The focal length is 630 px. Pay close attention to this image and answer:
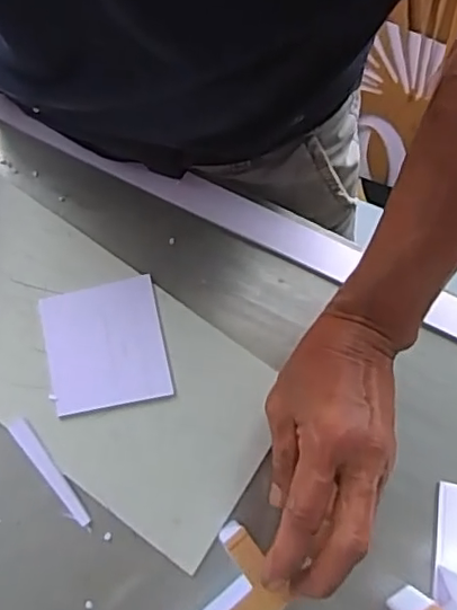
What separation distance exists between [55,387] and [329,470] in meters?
0.188

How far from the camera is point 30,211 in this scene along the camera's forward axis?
46.4 centimetres

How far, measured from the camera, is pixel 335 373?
15.36 inches

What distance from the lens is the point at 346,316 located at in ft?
1.342

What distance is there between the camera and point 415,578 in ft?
1.480

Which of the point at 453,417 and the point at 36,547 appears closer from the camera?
the point at 36,547

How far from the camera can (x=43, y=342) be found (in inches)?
17.50

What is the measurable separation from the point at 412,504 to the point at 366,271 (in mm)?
166

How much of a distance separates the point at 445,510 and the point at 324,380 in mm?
141

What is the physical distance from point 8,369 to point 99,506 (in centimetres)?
11.0

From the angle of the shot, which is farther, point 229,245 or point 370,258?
point 229,245

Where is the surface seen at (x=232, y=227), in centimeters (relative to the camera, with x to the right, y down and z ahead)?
(0.2, -6.1, 47.9)

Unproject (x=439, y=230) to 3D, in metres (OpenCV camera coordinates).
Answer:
(0.122, -0.046, 0.378)

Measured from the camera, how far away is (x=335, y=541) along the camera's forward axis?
0.369 m

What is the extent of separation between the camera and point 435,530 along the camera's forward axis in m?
0.456

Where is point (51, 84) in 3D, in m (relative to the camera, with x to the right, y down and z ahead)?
(-0.103, -0.128, 0.341)

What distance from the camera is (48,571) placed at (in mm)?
427

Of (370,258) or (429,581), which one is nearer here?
(370,258)

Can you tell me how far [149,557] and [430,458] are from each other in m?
0.201

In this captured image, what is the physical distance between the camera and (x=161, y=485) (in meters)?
0.437

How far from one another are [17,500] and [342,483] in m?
0.211
